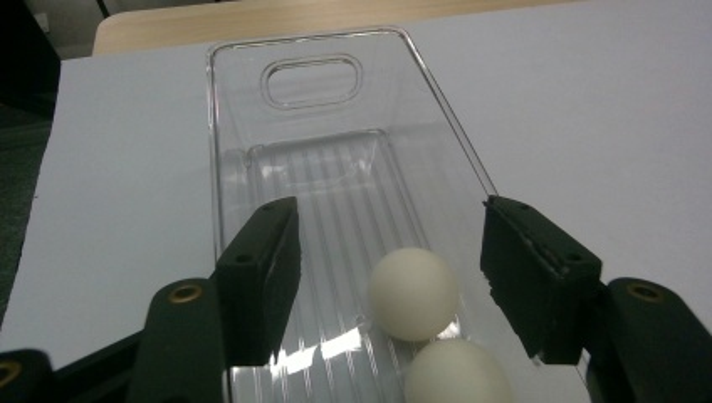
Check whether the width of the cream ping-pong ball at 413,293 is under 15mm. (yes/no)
No
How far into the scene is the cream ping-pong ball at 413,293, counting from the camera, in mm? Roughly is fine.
149mm
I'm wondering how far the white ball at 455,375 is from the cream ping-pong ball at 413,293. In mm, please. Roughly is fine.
34mm
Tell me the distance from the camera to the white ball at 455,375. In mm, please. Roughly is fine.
129mm
